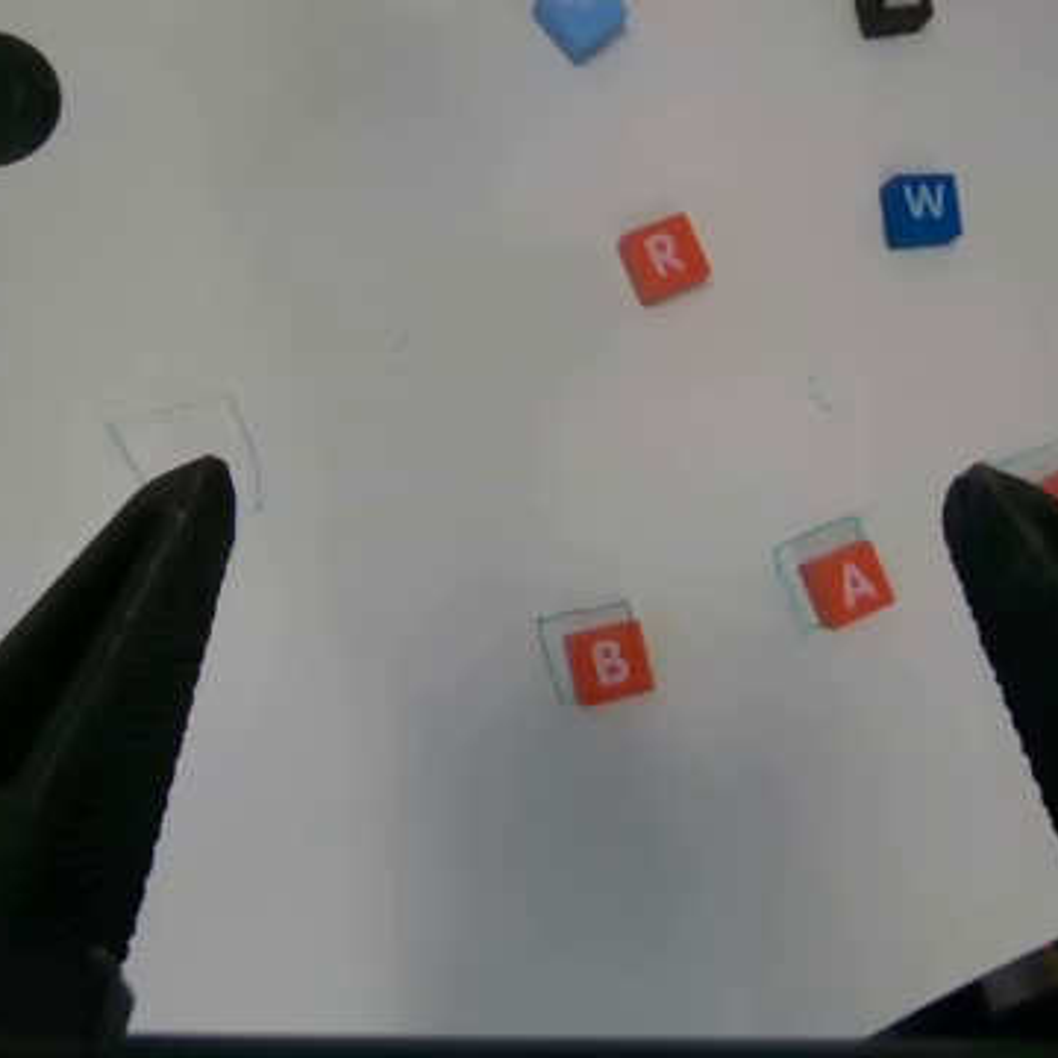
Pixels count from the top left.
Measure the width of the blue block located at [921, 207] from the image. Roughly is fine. I'd put it at 3 centimetres.
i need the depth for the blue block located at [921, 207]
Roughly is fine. Depth: 43 centimetres.
